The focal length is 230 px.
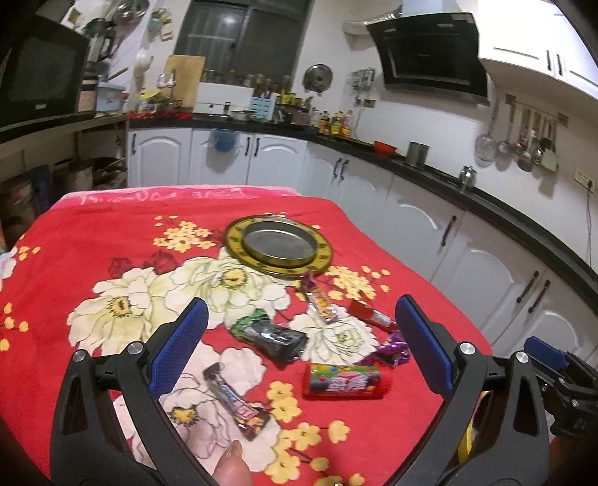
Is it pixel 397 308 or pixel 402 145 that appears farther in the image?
pixel 402 145

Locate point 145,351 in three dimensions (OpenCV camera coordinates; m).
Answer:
(-0.055, 0.041, 0.062)

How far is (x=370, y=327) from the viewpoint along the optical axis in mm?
290

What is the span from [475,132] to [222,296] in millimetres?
1523

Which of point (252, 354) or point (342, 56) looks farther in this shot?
point (342, 56)

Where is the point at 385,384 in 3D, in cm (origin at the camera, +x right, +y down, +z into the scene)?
(8.9, 15.1, 19.0)

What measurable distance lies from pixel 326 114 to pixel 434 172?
122.0 centimetres

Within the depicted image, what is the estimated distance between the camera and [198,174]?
53.48 inches

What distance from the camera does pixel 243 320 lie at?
0.242 meters

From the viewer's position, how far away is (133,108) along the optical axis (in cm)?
123.3

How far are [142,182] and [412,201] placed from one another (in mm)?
1529

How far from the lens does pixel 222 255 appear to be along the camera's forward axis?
0.342m

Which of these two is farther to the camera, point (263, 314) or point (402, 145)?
point (402, 145)

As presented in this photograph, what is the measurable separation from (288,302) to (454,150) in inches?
56.59

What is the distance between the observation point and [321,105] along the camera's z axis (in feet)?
6.485

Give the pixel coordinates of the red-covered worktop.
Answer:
(74, 262)

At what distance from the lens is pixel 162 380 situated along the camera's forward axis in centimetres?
5.8

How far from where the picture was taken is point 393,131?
5.023 feet
